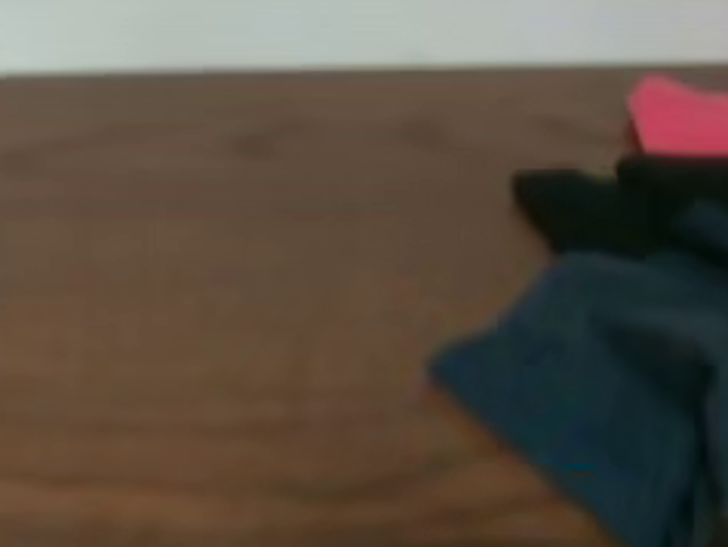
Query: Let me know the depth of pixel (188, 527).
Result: 337 millimeters
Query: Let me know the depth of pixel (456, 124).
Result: 565 millimeters
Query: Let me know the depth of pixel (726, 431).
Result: 337 millimeters
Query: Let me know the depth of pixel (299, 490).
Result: 355 millimeters
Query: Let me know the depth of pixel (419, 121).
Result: 566 millimeters
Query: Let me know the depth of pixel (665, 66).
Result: 622 millimeters
